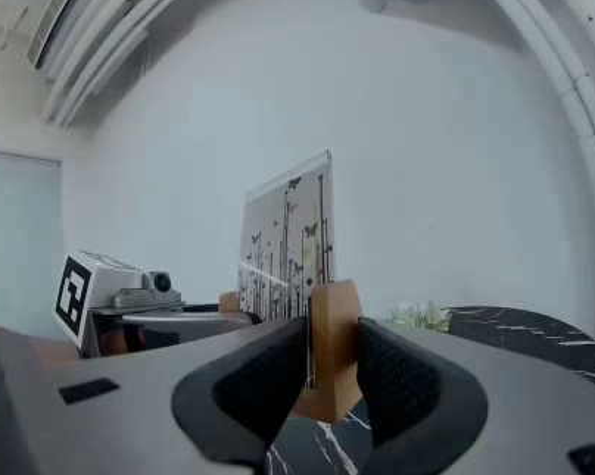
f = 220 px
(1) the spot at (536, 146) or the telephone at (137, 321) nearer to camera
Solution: telephone not visible
(2) How far is the spot at (221, 46) from me, looking through this camera (cm)? Digits only.
Solution: 99.0
(3) how far behind the printed panel at (292, 231), depth-wise, is the spot at (392, 150) (cm)? Digits only.
Solution: 55.6
(4) Need the farther of the spot at (308, 274) and the spot at (217, 194) from the camera.
Solution: spot at (217, 194)
